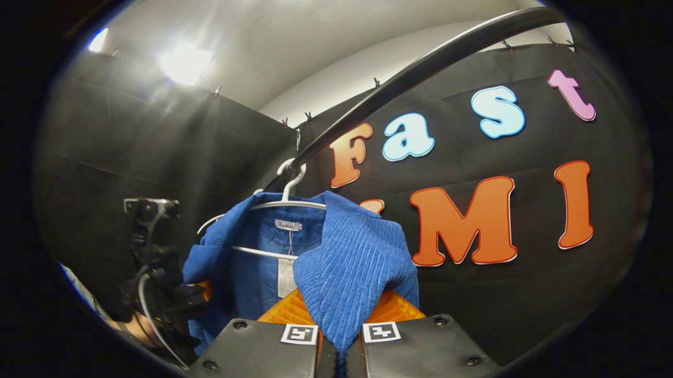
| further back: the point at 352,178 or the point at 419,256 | the point at 352,178 |
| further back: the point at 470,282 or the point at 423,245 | the point at 423,245 |
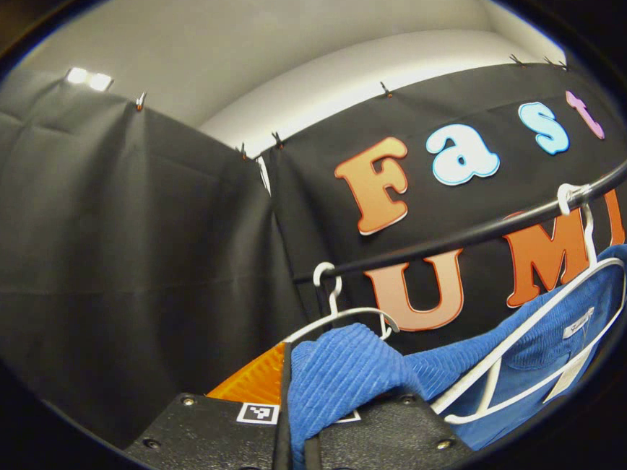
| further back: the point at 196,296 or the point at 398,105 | the point at 398,105 |
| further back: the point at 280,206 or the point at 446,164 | the point at 280,206 |
